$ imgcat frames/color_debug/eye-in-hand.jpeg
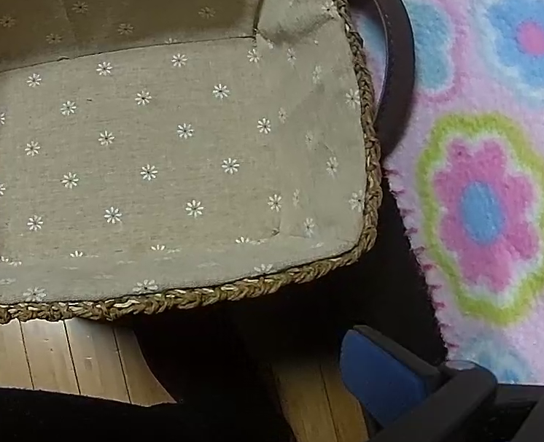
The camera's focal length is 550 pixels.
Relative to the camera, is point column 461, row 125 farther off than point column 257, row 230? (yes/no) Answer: No
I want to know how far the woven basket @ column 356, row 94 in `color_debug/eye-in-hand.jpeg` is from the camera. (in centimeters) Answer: Approx. 23.2 centimeters
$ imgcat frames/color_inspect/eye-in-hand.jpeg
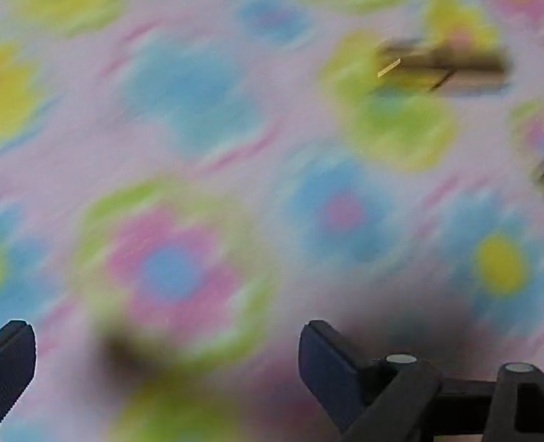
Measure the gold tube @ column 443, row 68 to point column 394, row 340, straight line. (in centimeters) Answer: Approx. 13.8 centimeters
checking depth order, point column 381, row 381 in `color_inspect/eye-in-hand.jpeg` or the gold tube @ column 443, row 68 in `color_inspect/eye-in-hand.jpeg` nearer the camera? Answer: Point column 381, row 381 in `color_inspect/eye-in-hand.jpeg`
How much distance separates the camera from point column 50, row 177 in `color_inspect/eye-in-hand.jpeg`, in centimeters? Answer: Approx. 20.4 centimeters
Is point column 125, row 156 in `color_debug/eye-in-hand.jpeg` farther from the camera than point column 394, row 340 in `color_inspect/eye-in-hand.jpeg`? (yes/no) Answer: Yes
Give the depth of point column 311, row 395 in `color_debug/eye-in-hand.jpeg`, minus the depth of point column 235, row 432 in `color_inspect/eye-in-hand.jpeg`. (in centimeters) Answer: 30.8 centimeters
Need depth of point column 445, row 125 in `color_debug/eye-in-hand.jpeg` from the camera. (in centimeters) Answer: Approx. 21.8 centimeters
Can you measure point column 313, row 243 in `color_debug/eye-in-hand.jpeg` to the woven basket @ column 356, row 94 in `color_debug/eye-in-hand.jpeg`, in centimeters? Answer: Approx. 6.7 centimeters
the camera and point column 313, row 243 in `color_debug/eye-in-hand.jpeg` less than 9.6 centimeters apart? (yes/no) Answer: No
